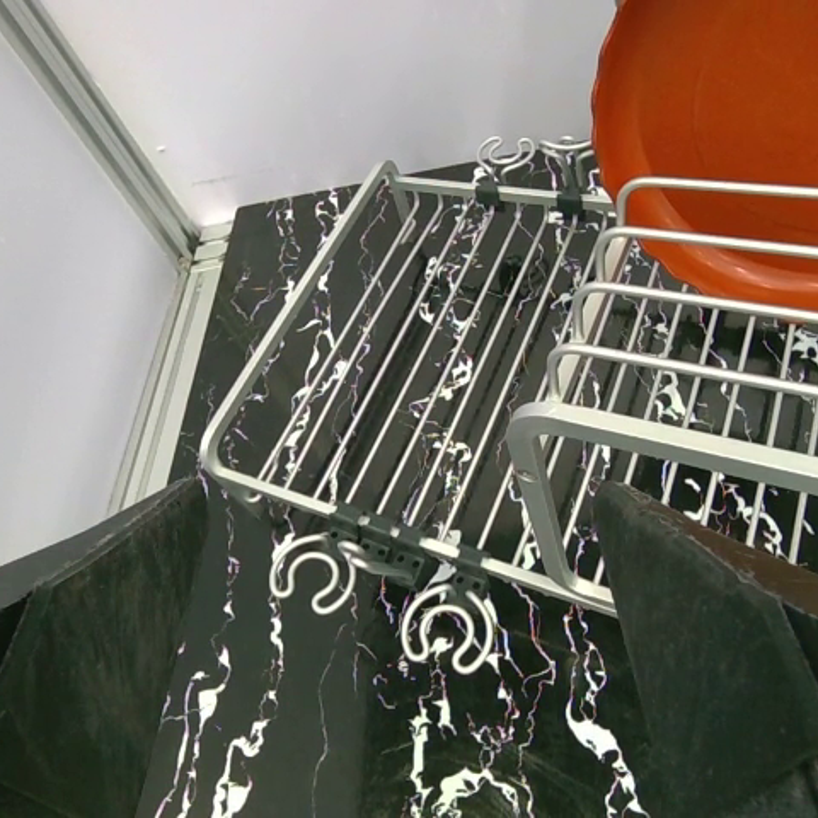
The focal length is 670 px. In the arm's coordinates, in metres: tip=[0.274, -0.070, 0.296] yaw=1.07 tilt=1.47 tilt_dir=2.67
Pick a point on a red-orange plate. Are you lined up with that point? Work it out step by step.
Red-orange plate: at (789, 92)
Going straight down, the gripper lands at: (530, 725)
Offset right in the picture ≈ 0.133 m
Offset up in the picture ≈ 0.167 m
Picture right, in the arm's axes = (cos(yaw), sin(yaw)) = (cos(1.07), sin(1.07)) = (0.480, 0.877)
Picture up, in the arm's axes = (-sin(yaw), cos(yaw)) = (-0.877, 0.480)
Move = offset right · picture right + offset up · picture up = 0.133 · (0.480, 0.877) + 0.167 · (-0.877, 0.480) = (-0.083, 0.197) m
New position = tip + move = (0.274, -0.070) + (-0.083, 0.197) = (0.191, 0.127) m
Distance to move = √((-0.083)² + 0.197²) = 0.214 m
Lined up (within 0.02 m)? 0.214 ≥ 0.02, so no
